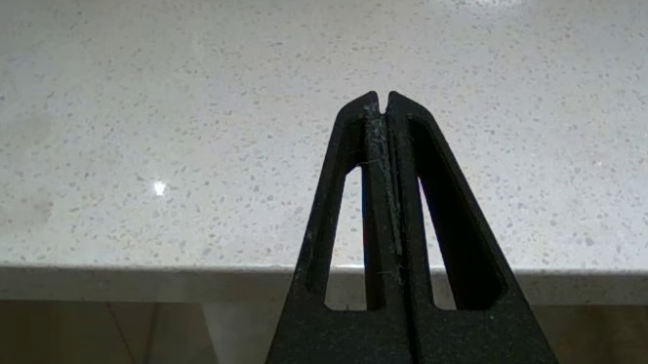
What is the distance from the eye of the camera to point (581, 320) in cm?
130.1

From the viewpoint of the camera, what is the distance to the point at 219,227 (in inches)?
14.52

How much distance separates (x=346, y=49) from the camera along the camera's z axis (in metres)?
0.47

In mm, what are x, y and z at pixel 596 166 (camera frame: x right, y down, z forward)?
(175, -10, 404)

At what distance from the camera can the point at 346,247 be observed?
0.35 metres

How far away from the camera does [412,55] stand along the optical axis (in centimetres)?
47.0

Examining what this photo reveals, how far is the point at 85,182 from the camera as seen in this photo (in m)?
0.39

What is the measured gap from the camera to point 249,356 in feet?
4.08

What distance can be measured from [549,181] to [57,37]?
36.6cm

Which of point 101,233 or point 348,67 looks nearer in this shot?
point 101,233

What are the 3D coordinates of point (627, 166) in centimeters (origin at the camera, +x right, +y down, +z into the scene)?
(19.5, -1.0, 40.5)

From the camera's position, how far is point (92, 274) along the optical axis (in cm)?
35.6

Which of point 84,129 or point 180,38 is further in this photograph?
point 180,38

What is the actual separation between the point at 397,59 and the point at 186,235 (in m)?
0.21

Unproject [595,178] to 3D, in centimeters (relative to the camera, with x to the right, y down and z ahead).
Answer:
(17.1, -0.3, 39.8)

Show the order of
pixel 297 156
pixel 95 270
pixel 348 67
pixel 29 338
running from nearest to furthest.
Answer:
pixel 95 270, pixel 297 156, pixel 348 67, pixel 29 338

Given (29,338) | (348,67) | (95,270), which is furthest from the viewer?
(29,338)

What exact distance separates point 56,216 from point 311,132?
0.16 m

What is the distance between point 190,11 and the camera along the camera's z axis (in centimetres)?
49.8

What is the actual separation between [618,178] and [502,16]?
0.574ft

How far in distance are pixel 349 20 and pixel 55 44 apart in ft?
0.73

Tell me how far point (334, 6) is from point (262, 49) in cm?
7.9

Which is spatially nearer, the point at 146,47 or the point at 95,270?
the point at 95,270
